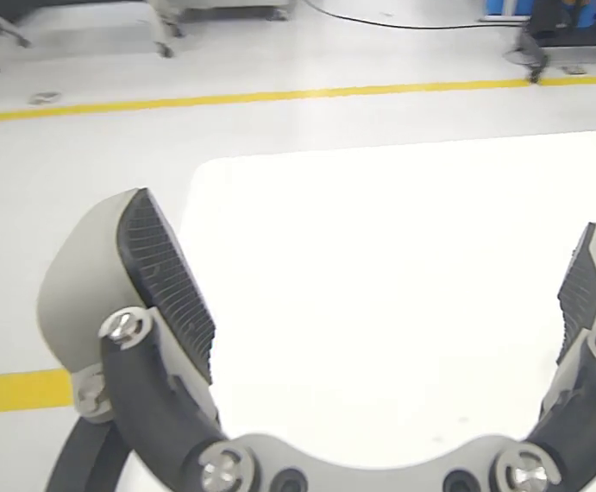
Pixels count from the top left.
**Looking at this photo, what's the depth of point (232, 278), in centimetres?**
Its depth is about 40.8 cm.

**How far into the scene is point (409, 330), counting from the camera, in centimetres?**
Close to 34.7 cm.

**From where this photo was taken, how far away is point (319, 179), in centimetres?**
Around 48.9 cm.

**I'd like to know the distance between point (465, 339) and point (319, 179). I need it in centimetres.**
About 24.8 cm, straight-line.

**What distance is point (465, 339) from the camera at, in centimetres?**
Approximately 33.4 cm.

**Please determine whether point (406, 34) is closer to the camera than point (431, 415). Return a boolean.**
false

**What's the range from the camera to point (407, 419), in centimetres?**
Roughly 30.1 cm from the viewpoint.

